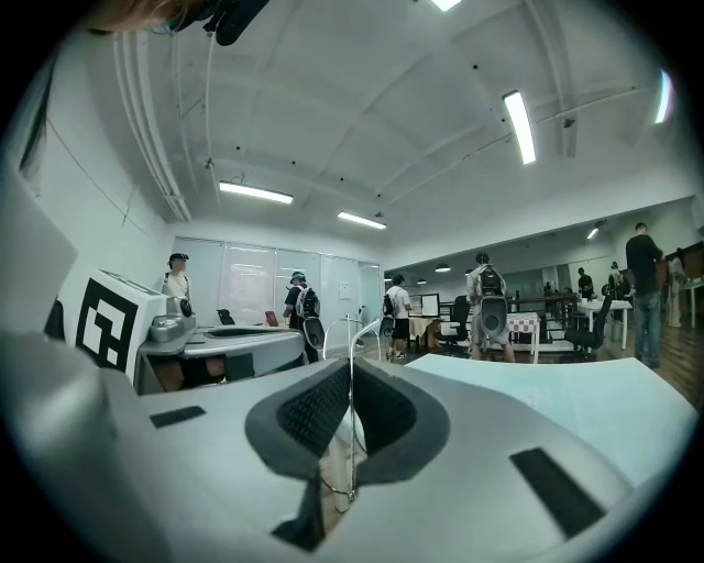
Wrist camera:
The distance from the camera to point x=429, y=277 is 6.6 m.
Measured point to point, point x=416, y=145 and point x=429, y=277 are 5.3 m apart.
The distance from the camera to point x=246, y=190 is 2.1 m.
